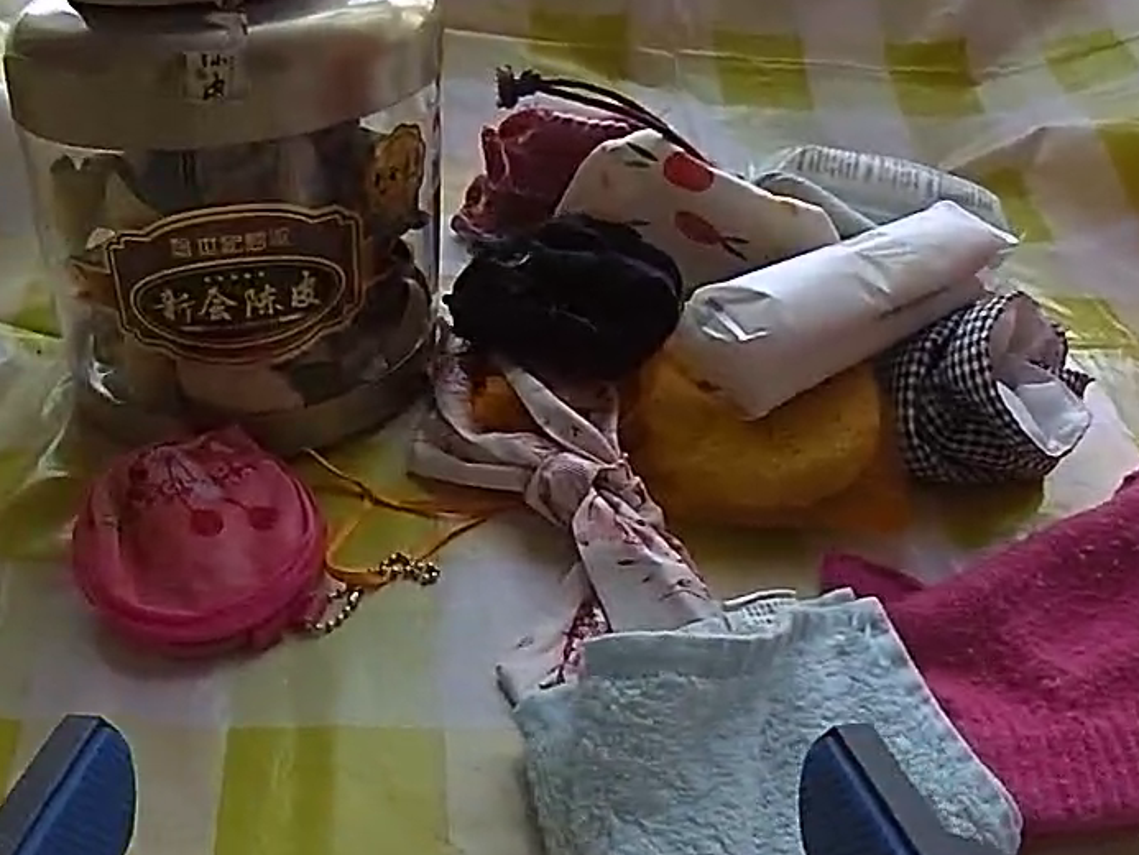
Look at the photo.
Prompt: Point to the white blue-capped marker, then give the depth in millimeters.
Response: I don't see the white blue-capped marker anywhere in the frame.

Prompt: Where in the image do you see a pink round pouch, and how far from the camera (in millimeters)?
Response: (x=194, y=536), 271 mm

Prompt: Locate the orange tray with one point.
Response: The camera can't see the orange tray from here.

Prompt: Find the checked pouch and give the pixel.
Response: (x=967, y=397)

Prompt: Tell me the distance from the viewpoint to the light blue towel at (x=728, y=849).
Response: 200 mm

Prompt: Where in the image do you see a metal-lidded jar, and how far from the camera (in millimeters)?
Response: (x=227, y=158), 255 mm

